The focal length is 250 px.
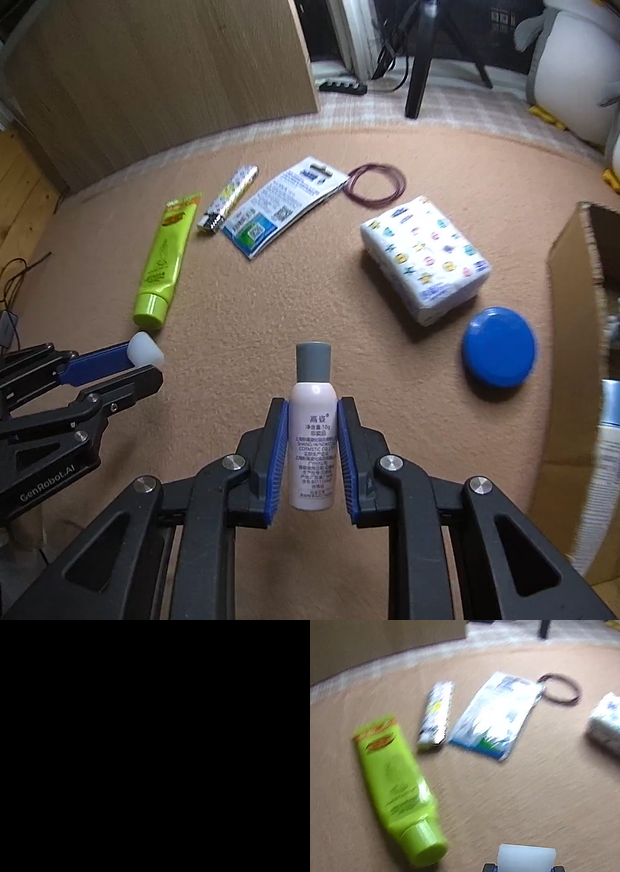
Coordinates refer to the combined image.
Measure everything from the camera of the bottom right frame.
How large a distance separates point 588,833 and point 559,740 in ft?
0.30

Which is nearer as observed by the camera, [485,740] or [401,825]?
[401,825]

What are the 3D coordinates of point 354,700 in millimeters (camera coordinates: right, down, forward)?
(-135, -60, 283)

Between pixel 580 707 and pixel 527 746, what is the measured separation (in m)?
0.09

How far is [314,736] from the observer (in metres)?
0.26

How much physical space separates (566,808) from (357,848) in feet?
0.56

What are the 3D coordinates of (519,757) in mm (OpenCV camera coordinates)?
(47, 9, 214)

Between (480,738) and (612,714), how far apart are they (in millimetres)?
125

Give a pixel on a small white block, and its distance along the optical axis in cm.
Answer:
[526,867], 10.3 cm

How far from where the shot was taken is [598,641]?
0.36 meters

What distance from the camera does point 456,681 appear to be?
0.28 m

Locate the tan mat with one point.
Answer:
[318, 854]

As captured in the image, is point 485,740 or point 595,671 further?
point 595,671

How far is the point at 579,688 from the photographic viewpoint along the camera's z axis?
0.27m

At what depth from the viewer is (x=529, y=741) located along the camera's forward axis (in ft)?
0.74

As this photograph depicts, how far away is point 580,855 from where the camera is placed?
0.16m

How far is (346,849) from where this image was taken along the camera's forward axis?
0.17 metres

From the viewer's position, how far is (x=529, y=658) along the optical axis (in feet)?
1.02

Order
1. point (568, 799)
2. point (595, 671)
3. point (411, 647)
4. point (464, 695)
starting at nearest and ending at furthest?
point (568, 799)
point (464, 695)
point (595, 671)
point (411, 647)
